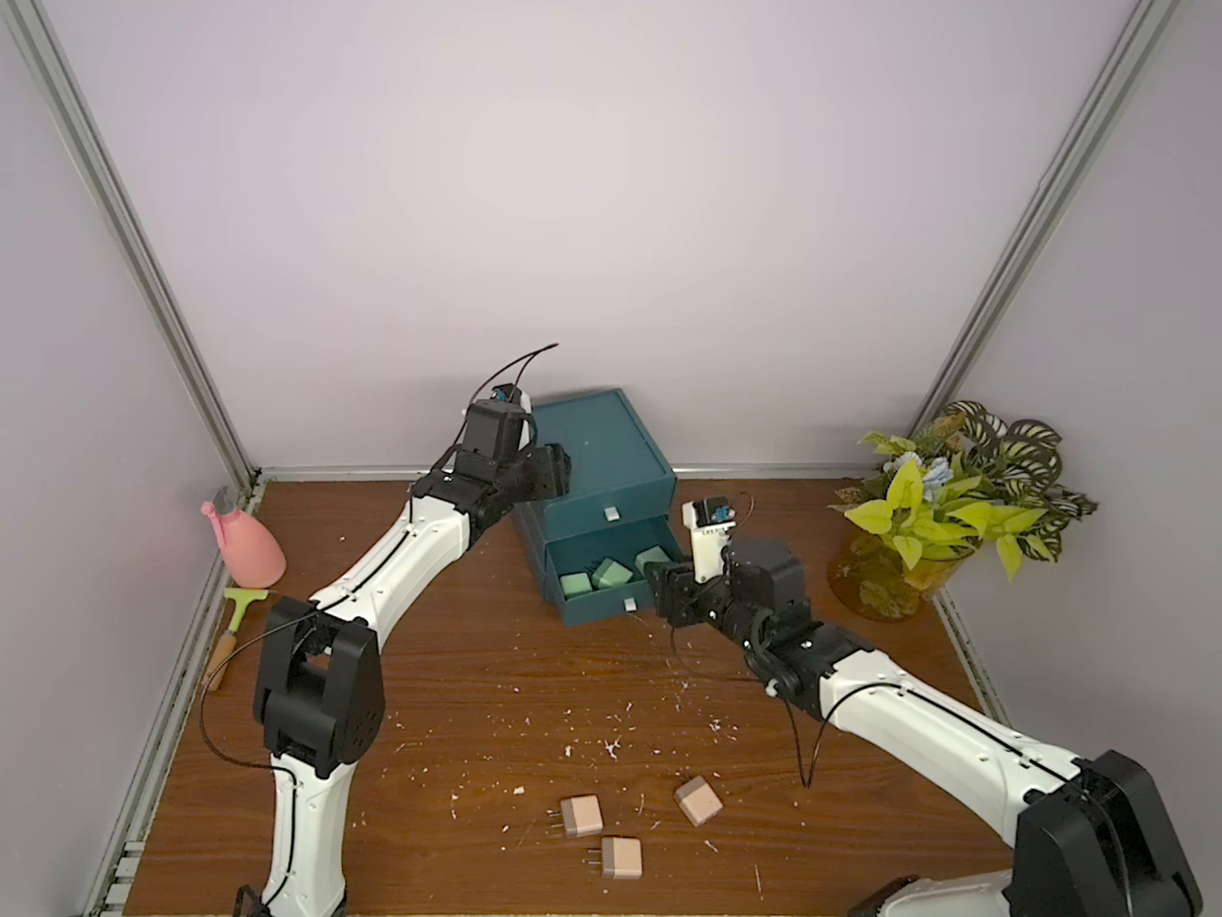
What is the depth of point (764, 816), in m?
0.854
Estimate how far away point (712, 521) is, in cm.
73.4
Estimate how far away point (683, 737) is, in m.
0.920
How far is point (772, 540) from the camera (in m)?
0.669
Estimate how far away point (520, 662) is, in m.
1.001
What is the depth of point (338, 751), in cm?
54.6
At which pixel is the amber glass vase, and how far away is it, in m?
(900, 558), 0.800 m
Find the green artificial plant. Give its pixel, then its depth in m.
(966, 476), 0.869 m
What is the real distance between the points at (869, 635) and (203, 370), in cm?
112.1
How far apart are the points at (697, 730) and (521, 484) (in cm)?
41.9
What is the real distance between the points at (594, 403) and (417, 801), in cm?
60.9
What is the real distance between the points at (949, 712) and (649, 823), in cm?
43.3
